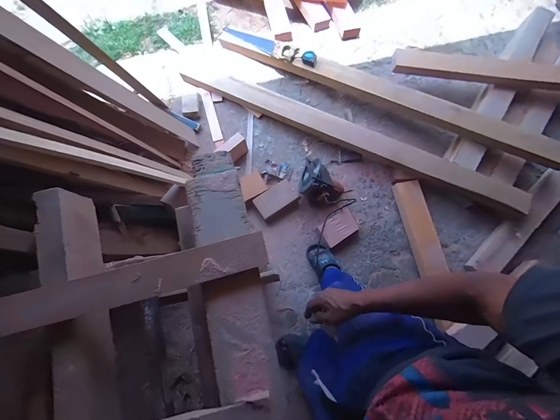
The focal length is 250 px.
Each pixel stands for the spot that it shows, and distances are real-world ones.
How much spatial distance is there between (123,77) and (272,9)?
3.546 feet

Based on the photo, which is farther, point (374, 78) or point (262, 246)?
point (374, 78)

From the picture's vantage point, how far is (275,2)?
166.6 cm

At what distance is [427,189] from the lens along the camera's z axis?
1.34 meters

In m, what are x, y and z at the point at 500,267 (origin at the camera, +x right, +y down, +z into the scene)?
(1.162, 0.306, 1.336)

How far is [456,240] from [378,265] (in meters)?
0.44

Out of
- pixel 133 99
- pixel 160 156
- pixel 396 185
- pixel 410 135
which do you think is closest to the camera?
pixel 133 99

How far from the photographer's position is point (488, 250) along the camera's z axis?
1336mm

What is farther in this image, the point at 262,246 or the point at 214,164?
the point at 214,164

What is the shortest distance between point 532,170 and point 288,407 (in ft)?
5.48

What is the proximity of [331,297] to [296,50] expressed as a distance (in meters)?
1.42

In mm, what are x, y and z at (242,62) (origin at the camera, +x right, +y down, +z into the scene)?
(-224, -884, 1522)

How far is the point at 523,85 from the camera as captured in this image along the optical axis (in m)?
1.39

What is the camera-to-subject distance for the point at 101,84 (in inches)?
36.72

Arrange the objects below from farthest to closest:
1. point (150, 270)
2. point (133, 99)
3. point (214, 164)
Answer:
point (133, 99), point (214, 164), point (150, 270)

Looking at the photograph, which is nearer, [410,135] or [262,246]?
[262,246]

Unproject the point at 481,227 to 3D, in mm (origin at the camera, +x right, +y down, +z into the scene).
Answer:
(1054, 93, 1323)

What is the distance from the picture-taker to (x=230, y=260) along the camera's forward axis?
575mm

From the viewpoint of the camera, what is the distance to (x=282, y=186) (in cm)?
135.1

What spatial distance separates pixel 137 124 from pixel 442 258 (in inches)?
60.93

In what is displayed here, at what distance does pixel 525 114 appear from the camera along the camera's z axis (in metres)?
1.42

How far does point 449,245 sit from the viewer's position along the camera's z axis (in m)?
1.31

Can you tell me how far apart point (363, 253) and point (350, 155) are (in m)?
0.54
